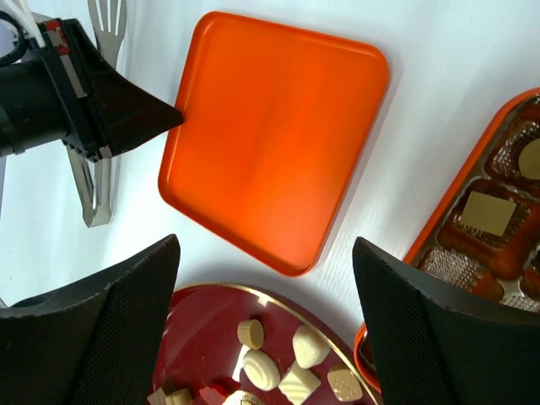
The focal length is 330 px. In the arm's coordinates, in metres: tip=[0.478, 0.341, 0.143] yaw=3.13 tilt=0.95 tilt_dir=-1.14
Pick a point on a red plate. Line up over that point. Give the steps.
Red plate: pixel (199, 356)
Spot straight below the gripper: (347, 219)
Gap right in the picture ≈ -0.156 m
Gap up in the picture ≈ -0.155 m
Picture right, in the arm's axes = (cos(yaw), sin(yaw)) = (cos(3.13), sin(3.13)) = (-1.000, 0.012)
Picture up, in the arm's axes = (-sin(yaw), cos(yaw)) = (-0.012, -1.000)
Move = gap right · picture right + gap up · picture up = -0.156 · (-1.000, 0.012) + (-0.155) · (-0.012, -1.000) = (0.158, 0.153) m
New position = tip + move = (0.478, 0.341) + (0.158, 0.153) = (0.636, 0.494) m
Distance to move = √(0.158² + 0.153²) = 0.220 m
Lined up already (within 0.02 m)? 0.220 ≥ 0.02, so no
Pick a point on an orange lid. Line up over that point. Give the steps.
Orange lid: pixel (278, 100)
Spot straight below the gripper: (347, 219)
Gap right in the picture ≈ -0.058 m
Gap up in the picture ≈ 0.094 m
Picture right, in the arm's axes = (cos(yaw), sin(yaw)) = (cos(3.13), sin(3.13)) = (-1.000, 0.012)
Picture up, in the arm's axes = (-sin(yaw), cos(yaw)) = (-0.012, -1.000)
Move = gap right · picture right + gap up · picture up = -0.058 · (-1.000, 0.012) + 0.094 · (-0.012, -1.000) = (0.057, -0.095) m
New position = tip + move = (0.478, 0.341) + (0.057, -0.095) = (0.535, 0.246) m
Distance to move = √(0.057² + (-0.095)²) = 0.111 m
Lined up already (within 0.02 m)? 0.111 ≥ 0.02, so no
